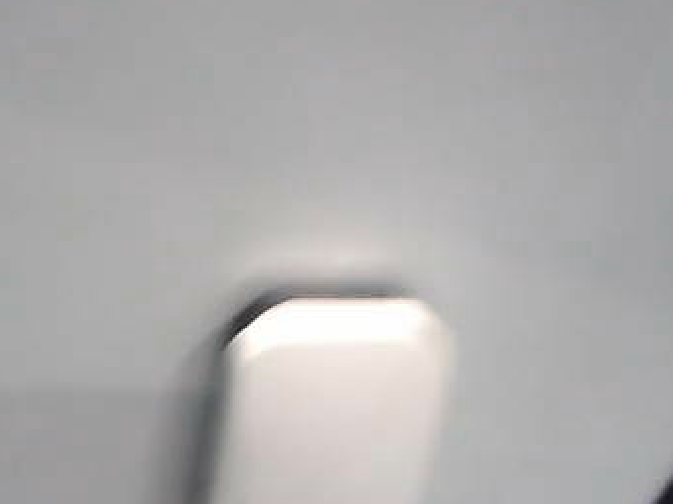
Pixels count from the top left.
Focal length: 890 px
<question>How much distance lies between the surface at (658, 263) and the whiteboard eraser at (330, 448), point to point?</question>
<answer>about 0.121 m</answer>
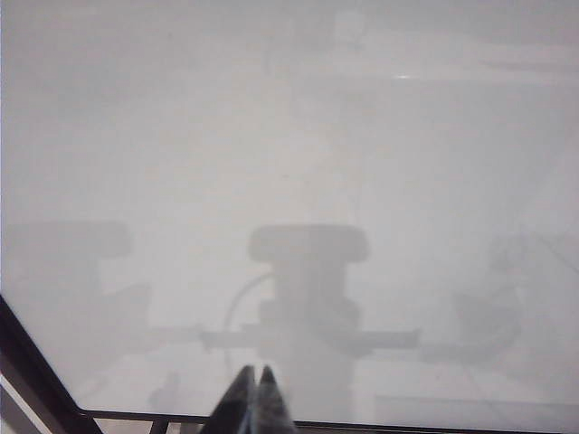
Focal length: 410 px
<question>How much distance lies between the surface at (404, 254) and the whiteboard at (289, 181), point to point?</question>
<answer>about 0.096 m</answer>
